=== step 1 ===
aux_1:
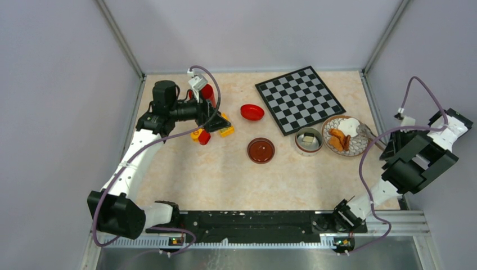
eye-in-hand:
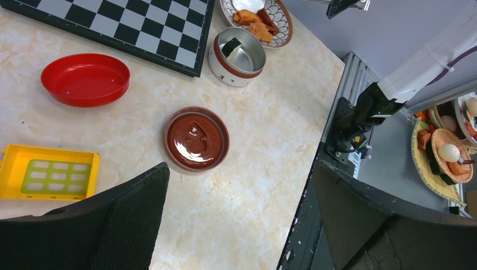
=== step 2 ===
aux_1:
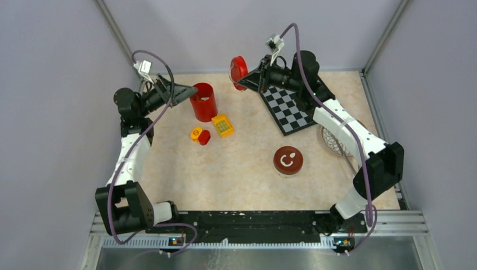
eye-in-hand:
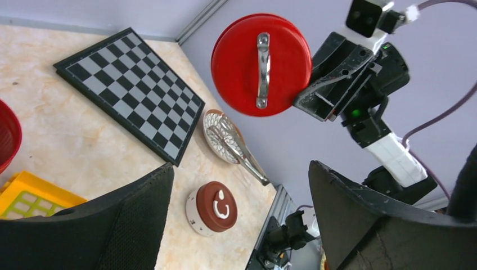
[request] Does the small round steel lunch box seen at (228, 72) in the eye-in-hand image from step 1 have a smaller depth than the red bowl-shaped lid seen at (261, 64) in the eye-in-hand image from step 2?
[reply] No.
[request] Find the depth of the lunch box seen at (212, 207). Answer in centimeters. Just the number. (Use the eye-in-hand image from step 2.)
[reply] 53.7
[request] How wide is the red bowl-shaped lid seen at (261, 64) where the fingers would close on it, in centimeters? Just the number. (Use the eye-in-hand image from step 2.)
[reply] 10.0
